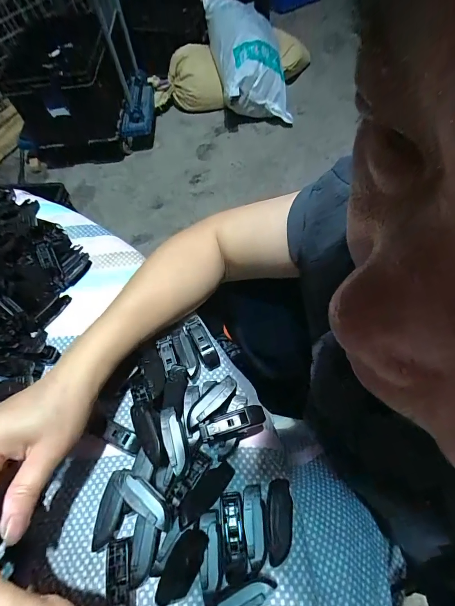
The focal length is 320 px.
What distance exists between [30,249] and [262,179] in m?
1.561

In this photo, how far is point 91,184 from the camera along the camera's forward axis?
69.04 inches

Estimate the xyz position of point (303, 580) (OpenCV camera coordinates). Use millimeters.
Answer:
(72, 262, 304)

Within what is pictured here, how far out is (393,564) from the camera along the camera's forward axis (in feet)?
0.951

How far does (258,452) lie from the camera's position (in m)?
0.283

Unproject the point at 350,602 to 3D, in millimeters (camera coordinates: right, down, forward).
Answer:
(111, 270, 289)

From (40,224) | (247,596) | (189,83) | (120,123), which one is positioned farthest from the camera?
(189,83)

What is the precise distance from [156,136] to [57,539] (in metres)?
1.947

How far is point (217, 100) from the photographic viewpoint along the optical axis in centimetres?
196.2

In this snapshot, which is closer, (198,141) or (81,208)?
(81,208)

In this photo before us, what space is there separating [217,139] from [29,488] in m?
1.935

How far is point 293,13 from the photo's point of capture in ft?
7.130

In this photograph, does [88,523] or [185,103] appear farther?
[185,103]

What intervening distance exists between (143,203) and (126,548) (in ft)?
5.378

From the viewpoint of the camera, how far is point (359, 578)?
0.968 ft

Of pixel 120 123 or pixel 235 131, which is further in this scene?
pixel 235 131

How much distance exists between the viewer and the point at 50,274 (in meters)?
0.369

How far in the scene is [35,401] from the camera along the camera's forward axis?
232 millimetres

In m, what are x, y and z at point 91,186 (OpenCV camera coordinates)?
(-0.734, -0.635, 1.753)

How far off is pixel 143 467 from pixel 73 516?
0.233ft

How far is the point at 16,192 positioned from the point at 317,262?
448 millimetres

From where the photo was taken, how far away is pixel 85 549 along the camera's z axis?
10.23 inches

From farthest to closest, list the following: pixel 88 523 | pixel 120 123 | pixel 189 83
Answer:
pixel 189 83
pixel 120 123
pixel 88 523
